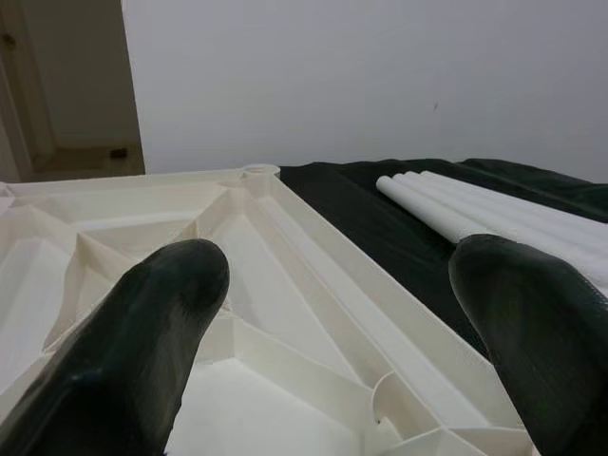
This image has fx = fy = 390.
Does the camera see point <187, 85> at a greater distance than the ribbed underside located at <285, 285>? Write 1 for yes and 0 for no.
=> 1
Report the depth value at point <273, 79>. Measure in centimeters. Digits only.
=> 60.2
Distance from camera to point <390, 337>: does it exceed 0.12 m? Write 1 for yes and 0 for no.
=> 1
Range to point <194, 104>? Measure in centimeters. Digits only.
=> 57.3
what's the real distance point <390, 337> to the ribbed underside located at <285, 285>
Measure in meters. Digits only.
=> 0.099
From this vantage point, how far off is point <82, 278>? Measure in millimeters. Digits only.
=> 277
